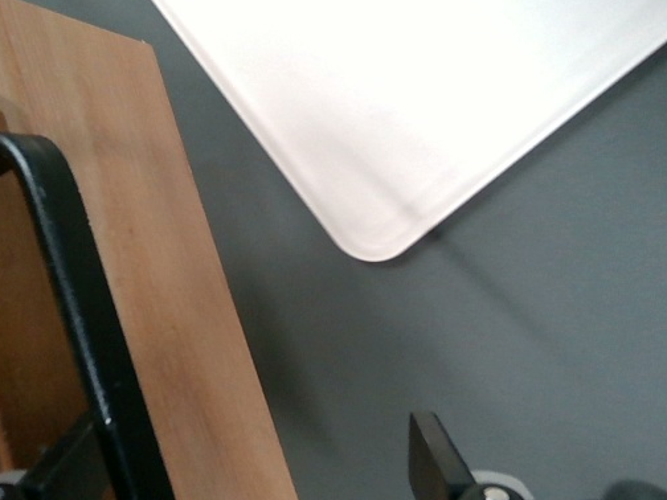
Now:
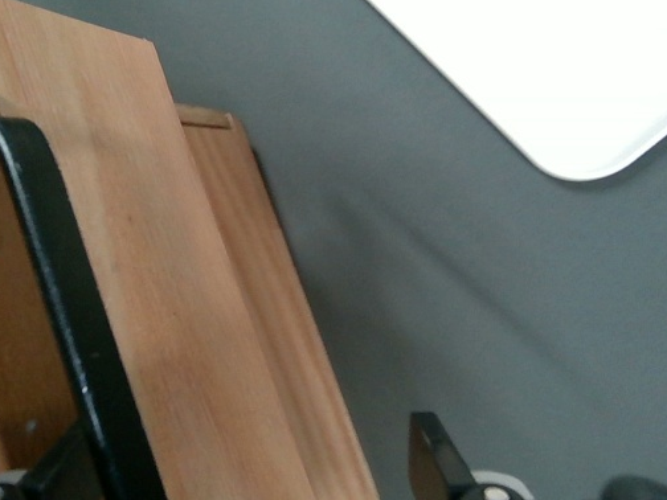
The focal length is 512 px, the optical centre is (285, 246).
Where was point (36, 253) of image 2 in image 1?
moved
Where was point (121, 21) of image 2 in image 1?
hidden
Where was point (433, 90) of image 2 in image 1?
[268, 168]
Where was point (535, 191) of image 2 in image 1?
[340, 261]
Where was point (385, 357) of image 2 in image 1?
hidden
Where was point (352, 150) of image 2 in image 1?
[207, 209]
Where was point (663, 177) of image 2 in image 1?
[428, 263]
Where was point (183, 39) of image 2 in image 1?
hidden
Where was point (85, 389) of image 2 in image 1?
moved
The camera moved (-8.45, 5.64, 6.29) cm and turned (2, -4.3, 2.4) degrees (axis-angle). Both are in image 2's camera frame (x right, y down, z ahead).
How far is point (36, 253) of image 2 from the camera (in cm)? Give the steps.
Same point in image 1: it moved, so can't triangulate
Estimated depth ≈ 12.4 cm
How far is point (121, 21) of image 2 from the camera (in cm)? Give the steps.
Same point in image 1: hidden, so can't triangulate
Estimated depth ≈ 48.8 cm
